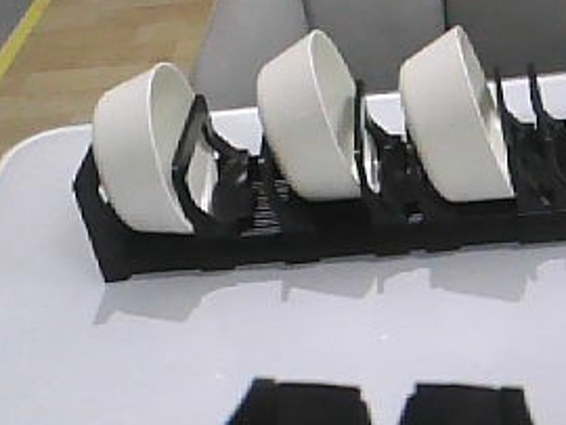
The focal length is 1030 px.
Does the gap between the lens and the point at (460, 394) exceed 0.19 m? Yes or no?
No
How much extra depth does the point at (539, 63) have over the point at (242, 306), in m?
About 0.283 m
Where along the depth axis is the point at (107, 264), counting from the camera, in m?
About 0.694 m
Judging by depth only, is the point at (325, 116) nearer to the viewer than the point at (451, 17)? Yes or no?
Yes
